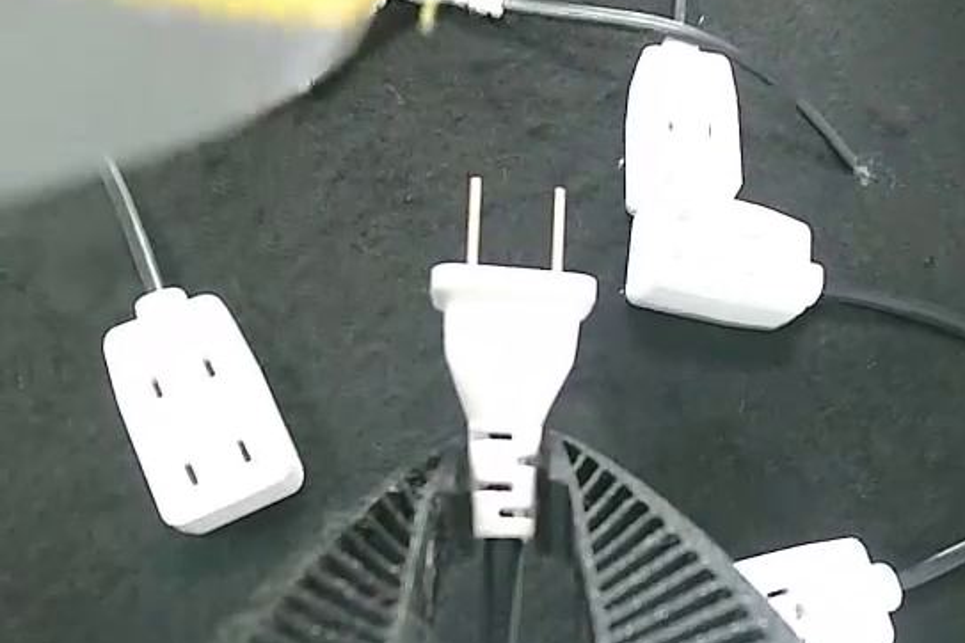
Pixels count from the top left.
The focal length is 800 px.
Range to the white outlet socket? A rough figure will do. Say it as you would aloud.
Eighteen centimetres.
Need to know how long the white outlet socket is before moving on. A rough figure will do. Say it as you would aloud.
Six centimetres.
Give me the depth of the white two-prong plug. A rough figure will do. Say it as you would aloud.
Thirteen centimetres.
